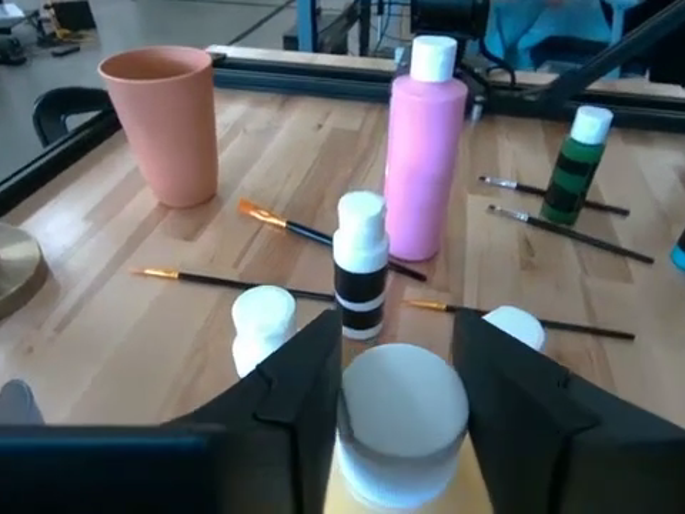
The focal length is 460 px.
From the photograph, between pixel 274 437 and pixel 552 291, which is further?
pixel 552 291

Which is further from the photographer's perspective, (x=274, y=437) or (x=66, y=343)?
(x=66, y=343)

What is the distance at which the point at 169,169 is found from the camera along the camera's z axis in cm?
40.0

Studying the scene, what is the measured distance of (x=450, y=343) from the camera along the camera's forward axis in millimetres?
309

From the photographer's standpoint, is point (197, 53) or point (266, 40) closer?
point (197, 53)

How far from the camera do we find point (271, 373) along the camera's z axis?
0.244ft

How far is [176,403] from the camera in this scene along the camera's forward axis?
0.276 m

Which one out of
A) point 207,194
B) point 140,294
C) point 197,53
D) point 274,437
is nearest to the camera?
point 274,437

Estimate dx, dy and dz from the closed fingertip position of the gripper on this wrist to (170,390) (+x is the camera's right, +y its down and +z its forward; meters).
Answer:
(-0.118, 0.061, 0.173)

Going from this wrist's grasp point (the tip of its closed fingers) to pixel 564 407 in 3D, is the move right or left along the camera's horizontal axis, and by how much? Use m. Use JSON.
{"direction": "right", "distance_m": 0.017}

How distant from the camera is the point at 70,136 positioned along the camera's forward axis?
50.8 centimetres

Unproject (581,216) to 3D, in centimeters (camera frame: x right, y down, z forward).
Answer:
(22.3, -3.8, 42.4)

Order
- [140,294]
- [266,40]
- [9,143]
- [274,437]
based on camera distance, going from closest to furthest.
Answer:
[274,437] → [140,294] → [9,143] → [266,40]

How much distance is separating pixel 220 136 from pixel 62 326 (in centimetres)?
29.9

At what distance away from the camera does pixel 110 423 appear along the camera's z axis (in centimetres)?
27.7

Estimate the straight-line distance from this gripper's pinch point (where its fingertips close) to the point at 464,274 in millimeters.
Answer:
266

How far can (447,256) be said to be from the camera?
0.378 m

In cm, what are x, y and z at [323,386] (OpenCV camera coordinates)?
(-0.3, 2.2, 8.0)

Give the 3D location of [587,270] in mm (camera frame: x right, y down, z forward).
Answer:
(198, 11, 365)

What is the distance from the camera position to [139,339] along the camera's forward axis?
0.313 m

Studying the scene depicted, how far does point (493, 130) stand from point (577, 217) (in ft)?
0.635

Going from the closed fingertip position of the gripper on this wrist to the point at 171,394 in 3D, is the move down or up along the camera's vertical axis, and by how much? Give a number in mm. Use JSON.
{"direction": "down", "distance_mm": 63}

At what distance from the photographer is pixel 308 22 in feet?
5.137

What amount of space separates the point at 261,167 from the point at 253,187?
0.131 feet

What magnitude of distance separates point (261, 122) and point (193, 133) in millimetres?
205

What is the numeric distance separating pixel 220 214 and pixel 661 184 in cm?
44.5
